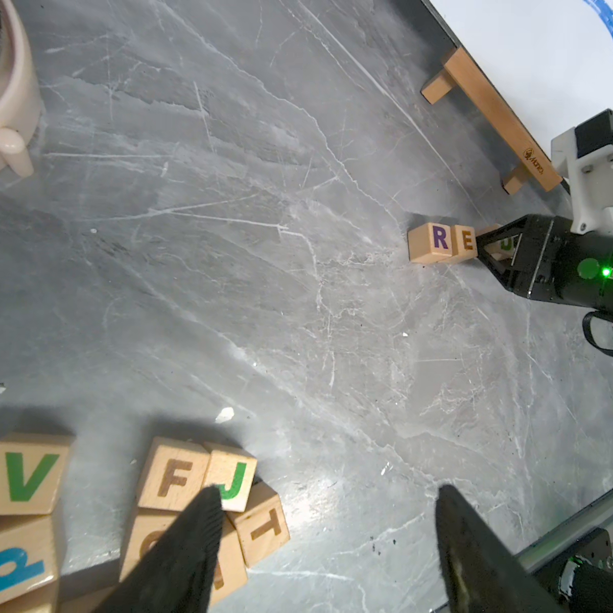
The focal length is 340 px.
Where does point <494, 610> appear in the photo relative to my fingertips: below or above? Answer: below
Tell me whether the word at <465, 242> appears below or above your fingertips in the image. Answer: above
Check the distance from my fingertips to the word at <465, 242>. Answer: 304 mm
